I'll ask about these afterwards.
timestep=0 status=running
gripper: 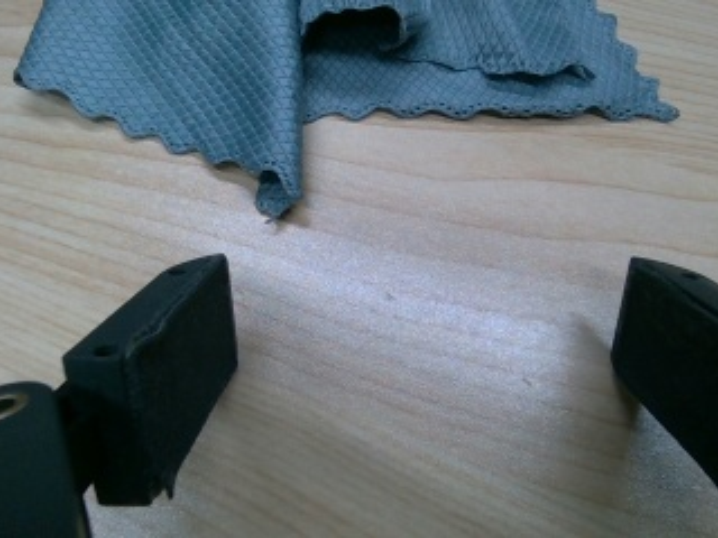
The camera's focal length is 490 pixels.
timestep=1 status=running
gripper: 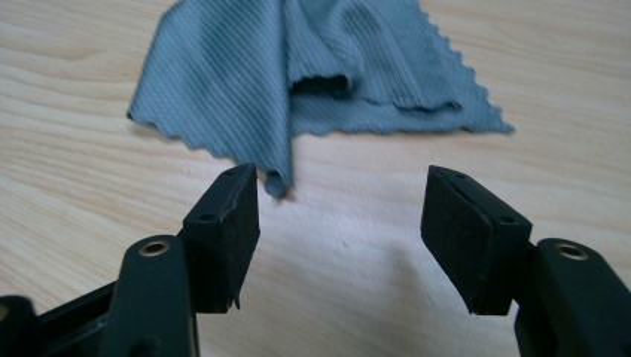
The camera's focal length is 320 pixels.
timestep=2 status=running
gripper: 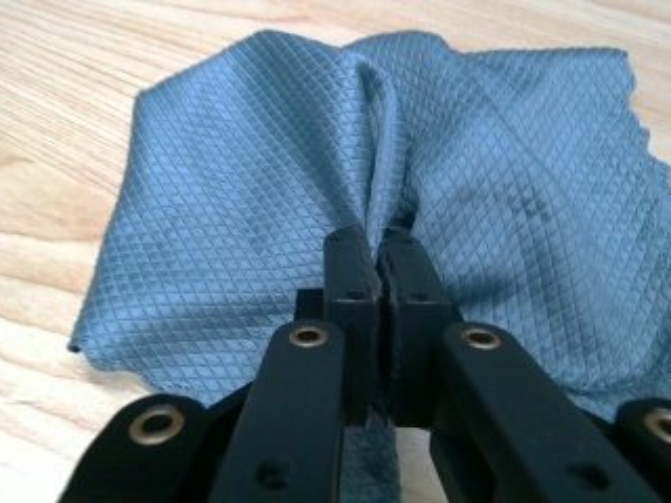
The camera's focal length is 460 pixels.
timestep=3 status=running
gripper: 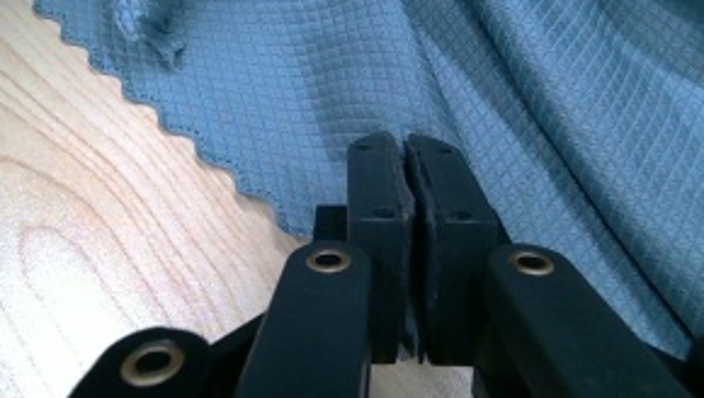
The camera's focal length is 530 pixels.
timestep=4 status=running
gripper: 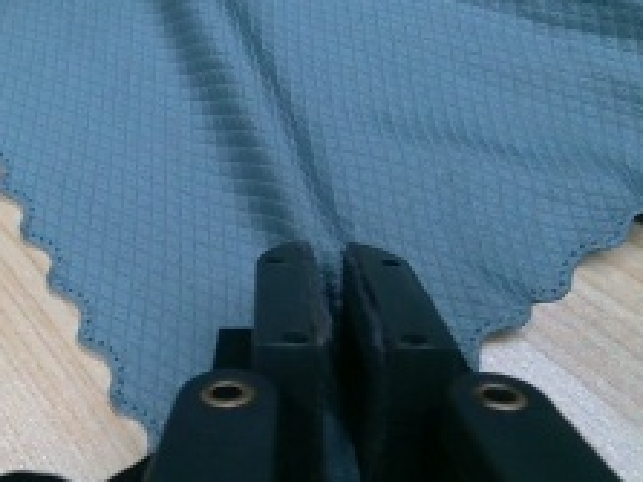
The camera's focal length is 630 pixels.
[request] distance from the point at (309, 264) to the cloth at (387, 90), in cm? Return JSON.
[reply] {"value_cm": 5.8}
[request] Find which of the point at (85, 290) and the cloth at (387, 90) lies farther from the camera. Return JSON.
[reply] {"value": "cloth at (387, 90)"}
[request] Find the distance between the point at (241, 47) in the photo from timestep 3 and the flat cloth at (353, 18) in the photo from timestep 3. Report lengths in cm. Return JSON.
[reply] {"value_cm": 2.7}
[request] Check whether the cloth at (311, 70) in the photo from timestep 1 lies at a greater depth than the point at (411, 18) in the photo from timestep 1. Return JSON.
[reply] {"value": false}
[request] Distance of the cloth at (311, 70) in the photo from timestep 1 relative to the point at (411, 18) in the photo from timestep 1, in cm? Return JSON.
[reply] {"value_cm": 8.5}
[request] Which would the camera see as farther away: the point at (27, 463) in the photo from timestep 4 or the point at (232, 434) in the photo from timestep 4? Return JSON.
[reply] {"value": "point at (27, 463) in the photo from timestep 4"}
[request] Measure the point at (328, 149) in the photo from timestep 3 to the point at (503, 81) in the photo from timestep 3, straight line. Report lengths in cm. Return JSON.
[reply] {"value_cm": 4.0}
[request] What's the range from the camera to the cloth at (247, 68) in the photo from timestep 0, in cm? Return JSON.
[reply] {"value_cm": 12.7}
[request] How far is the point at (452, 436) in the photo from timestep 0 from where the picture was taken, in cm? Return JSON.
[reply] {"value_cm": 9.3}
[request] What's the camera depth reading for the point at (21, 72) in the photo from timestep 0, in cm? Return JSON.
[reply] {"value_cm": 13.5}
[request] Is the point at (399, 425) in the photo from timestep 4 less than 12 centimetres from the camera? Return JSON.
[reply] {"value": true}
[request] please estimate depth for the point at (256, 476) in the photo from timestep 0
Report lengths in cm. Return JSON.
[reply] {"value_cm": 9.2}
